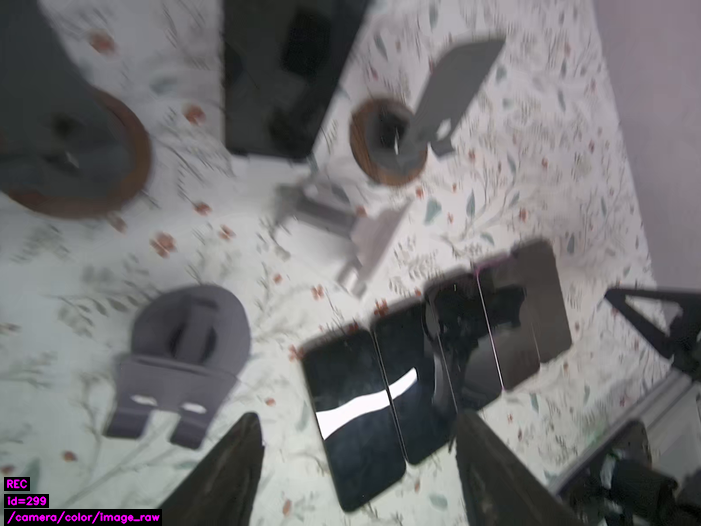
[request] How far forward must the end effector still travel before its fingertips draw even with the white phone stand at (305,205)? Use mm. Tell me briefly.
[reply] Approx. 180 mm.
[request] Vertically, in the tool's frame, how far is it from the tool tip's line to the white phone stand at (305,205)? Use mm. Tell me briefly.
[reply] Just 16 mm up.
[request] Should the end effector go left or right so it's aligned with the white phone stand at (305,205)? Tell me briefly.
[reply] Should be left.
